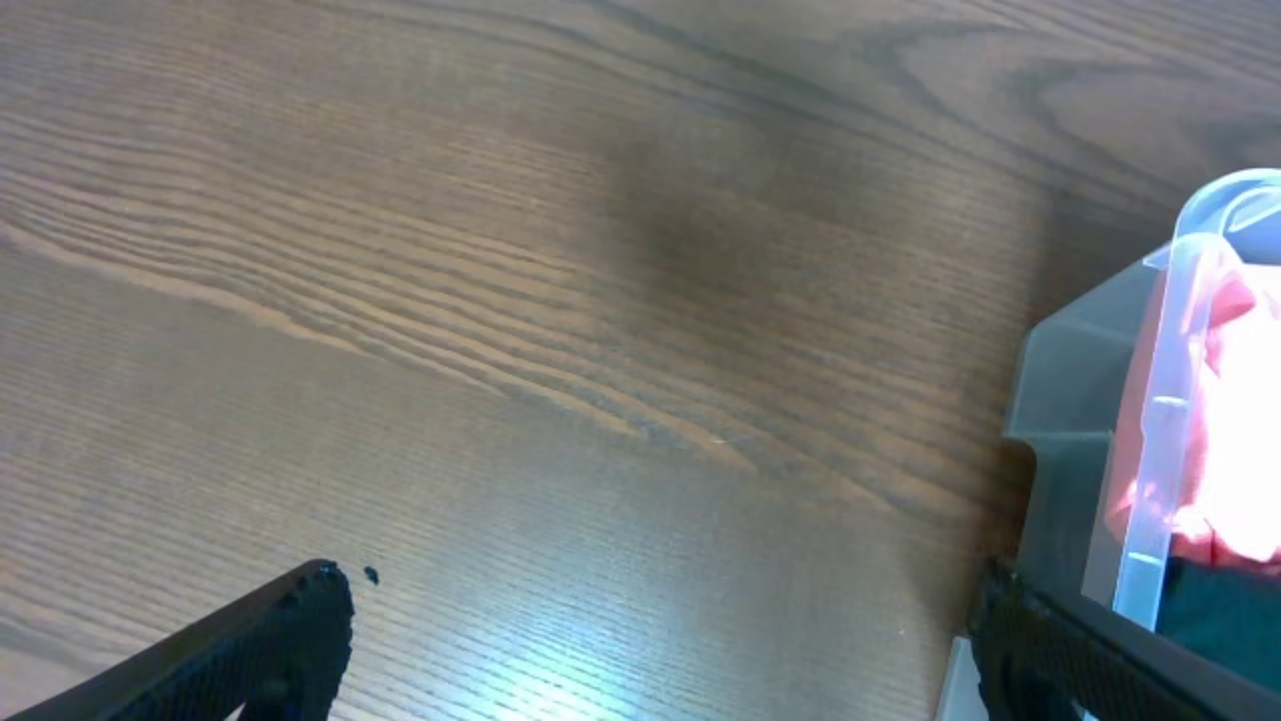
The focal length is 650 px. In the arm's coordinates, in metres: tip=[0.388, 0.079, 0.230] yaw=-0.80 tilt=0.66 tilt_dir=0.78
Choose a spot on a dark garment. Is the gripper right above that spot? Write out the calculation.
Dark garment: pixel (1221, 601)
Where the gripper would land: (641, 521)
Gap right in the image ≈ 0.174 m
Gap up in the image ≈ -0.016 m
Image right, in the arm's axes = (cos(yaw), sin(yaw)) = (cos(-0.80), sin(-0.80)) = (0.697, -0.717)
Image up, in the arm's axes = (-sin(yaw), cos(yaw)) = (0.717, 0.697)
Move = gap right * image right + gap up * image up = 0.174 * (0.697, -0.717) + (-0.016) * (0.717, 0.697) = (0.110, -0.136) m
Goal = tip + move = (0.388, 0.079) + (0.110, -0.136) = (0.498, -0.057) m
Length of the move = sqrt(0.110^2 + (-0.136)^2) = 0.175 m
Lined up (within 0.02 m)? 0.175 >= 0.02, so no
